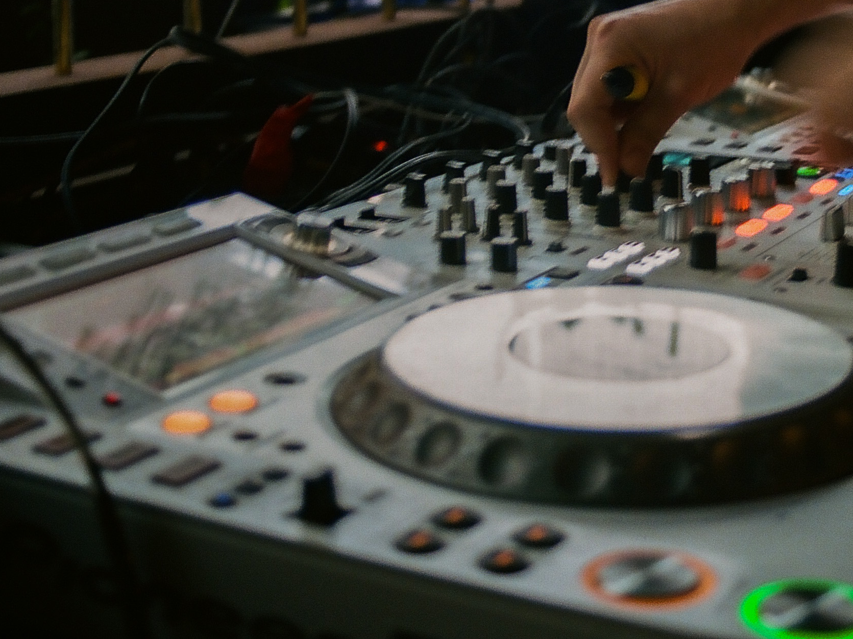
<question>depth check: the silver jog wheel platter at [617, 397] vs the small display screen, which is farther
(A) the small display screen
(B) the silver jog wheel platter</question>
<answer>(A)</answer>
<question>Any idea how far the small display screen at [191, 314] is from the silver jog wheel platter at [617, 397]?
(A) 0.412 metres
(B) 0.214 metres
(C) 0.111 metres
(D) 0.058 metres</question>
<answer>(B)</answer>
